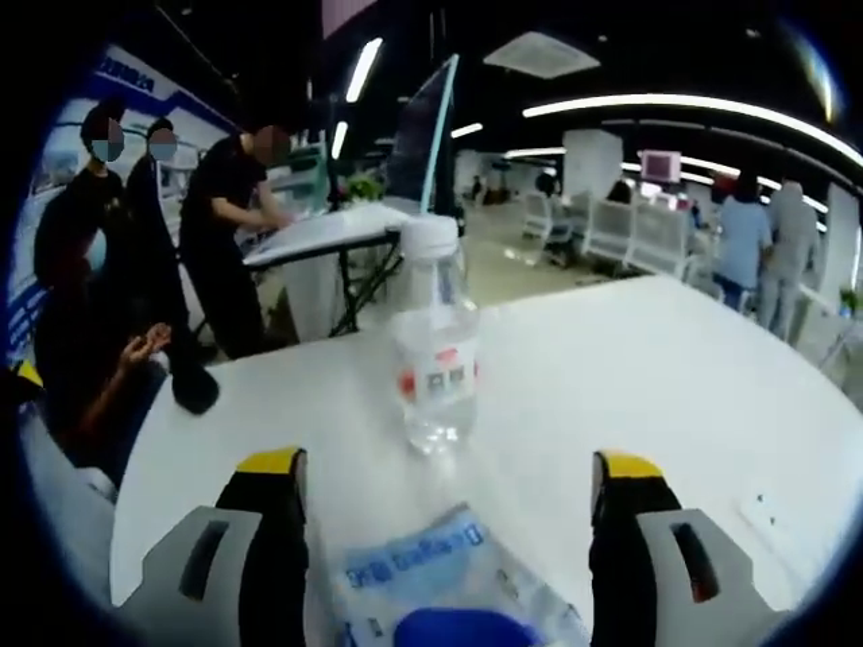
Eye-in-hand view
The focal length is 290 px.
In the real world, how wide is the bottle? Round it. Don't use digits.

five centimetres

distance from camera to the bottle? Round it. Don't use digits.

sixteen centimetres

